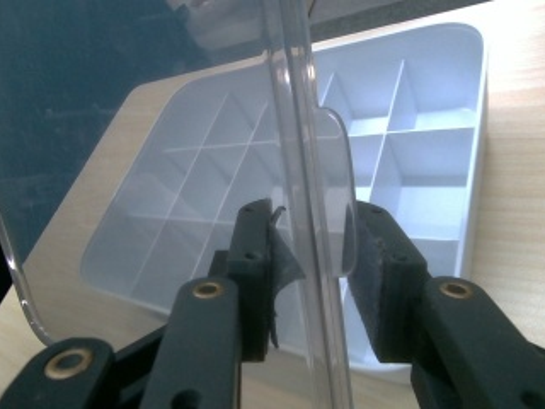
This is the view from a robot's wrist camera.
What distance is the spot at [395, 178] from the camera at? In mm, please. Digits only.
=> 295
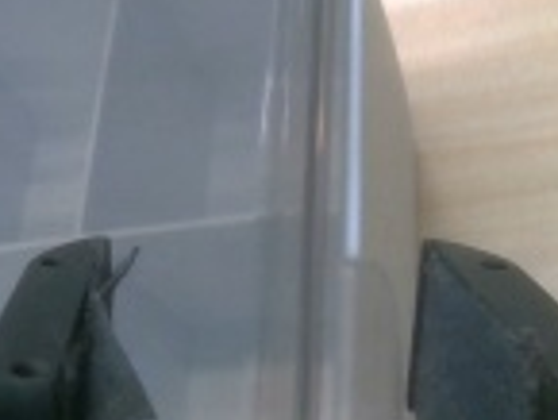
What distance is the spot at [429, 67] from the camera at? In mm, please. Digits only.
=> 225
